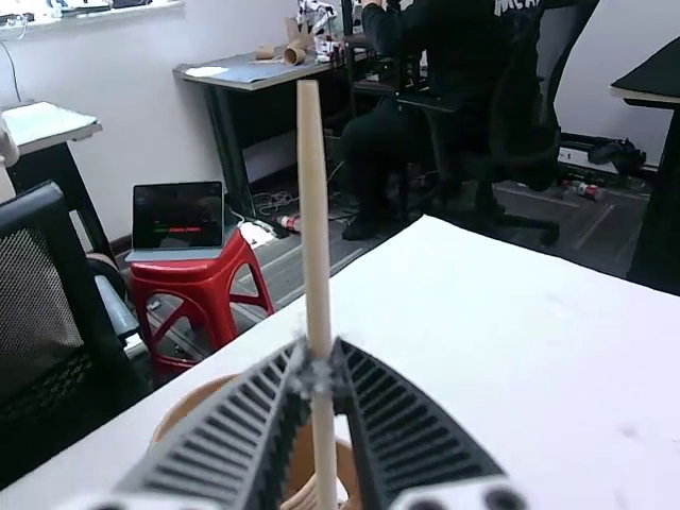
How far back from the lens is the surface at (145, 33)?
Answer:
1834 millimetres from the camera.
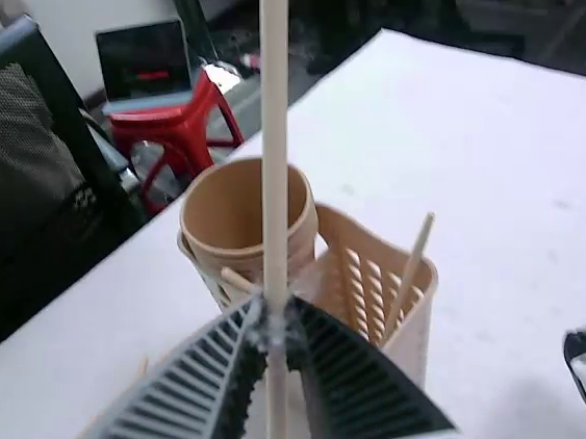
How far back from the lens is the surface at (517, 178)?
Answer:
462 millimetres from the camera.
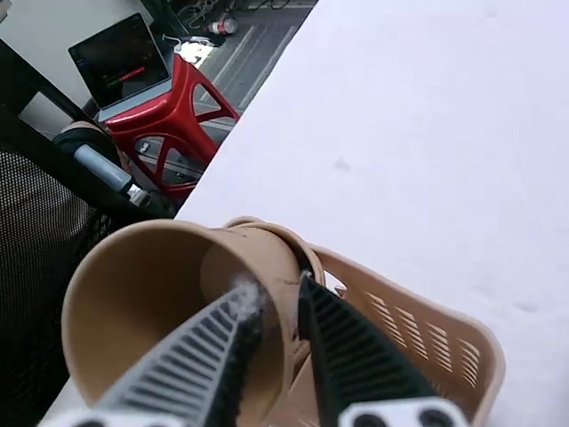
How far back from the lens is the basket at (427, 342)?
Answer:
223 millimetres from the camera.
